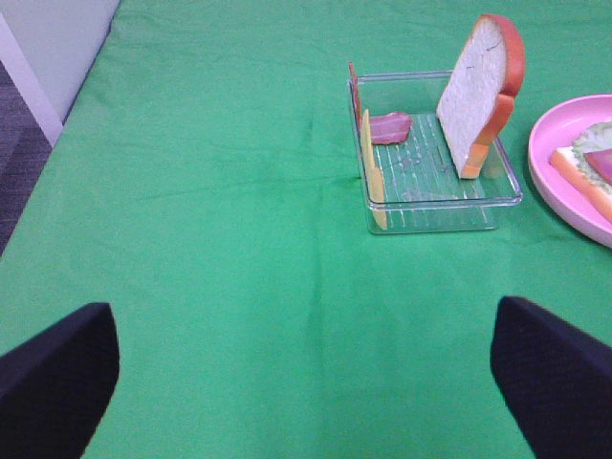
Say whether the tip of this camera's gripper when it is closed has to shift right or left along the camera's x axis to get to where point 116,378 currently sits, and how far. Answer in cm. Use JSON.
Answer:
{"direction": "left", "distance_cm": 4.8}

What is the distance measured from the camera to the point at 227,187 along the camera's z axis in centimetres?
48.2

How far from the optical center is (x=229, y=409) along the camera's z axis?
0.34 m

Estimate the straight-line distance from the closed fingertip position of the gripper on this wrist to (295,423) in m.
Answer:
0.25

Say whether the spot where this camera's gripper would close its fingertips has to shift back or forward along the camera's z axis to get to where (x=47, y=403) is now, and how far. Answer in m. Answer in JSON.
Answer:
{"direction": "back", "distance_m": 0.031}

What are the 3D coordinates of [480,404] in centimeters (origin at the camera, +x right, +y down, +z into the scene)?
(12.6, 14.1, 34.2)

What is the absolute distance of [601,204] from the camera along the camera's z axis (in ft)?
1.44

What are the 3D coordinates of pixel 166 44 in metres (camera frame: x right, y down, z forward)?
(-0.189, -0.226, 0.655)

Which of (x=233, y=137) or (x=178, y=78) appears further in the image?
(x=178, y=78)

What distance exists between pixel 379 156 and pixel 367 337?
208 millimetres

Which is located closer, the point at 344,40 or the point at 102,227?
the point at 102,227

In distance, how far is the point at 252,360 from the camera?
0.37m

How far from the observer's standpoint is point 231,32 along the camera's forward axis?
0.67m

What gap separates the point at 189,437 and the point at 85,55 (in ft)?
1.63

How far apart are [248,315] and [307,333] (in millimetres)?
52

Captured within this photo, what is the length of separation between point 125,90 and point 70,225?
21.1 cm

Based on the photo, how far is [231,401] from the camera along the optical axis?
0.35 metres

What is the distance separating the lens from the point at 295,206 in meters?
0.47

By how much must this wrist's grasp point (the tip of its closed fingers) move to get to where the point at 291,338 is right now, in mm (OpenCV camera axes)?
(-10, 72, 256)

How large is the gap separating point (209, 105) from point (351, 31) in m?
0.24

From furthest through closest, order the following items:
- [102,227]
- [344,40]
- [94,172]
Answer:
[344,40], [94,172], [102,227]

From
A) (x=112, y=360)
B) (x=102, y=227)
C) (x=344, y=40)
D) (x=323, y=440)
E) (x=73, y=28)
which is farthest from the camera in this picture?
(x=344, y=40)

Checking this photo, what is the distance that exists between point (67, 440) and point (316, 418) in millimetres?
268

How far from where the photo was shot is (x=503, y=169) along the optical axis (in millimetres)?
433

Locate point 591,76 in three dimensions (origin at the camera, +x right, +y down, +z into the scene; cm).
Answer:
(35.3, -16.2, 58.5)

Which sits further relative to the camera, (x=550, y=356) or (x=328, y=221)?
(x=328, y=221)

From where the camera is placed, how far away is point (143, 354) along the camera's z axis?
0.37 m
